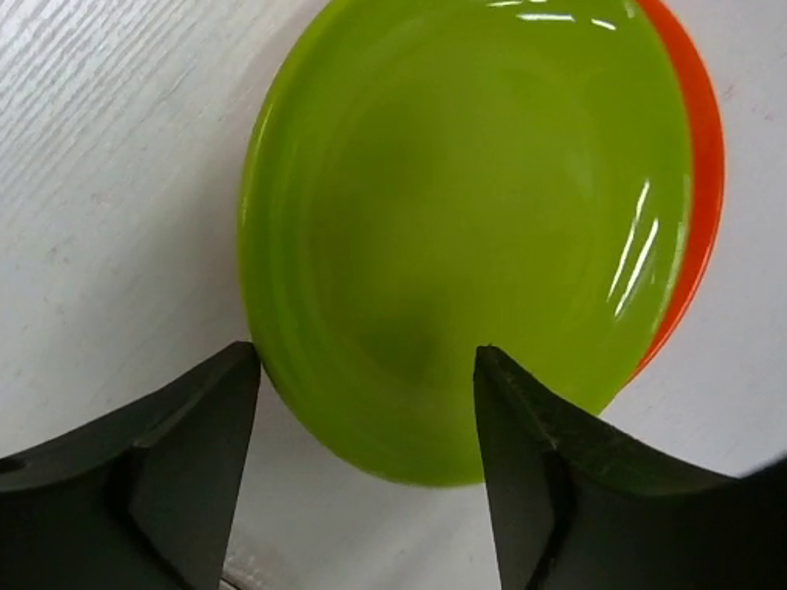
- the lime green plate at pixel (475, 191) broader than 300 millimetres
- No
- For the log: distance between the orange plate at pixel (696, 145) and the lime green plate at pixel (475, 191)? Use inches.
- 3.0 inches
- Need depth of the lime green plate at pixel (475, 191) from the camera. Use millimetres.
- 179 millimetres
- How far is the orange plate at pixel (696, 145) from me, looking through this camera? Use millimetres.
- 194 millimetres
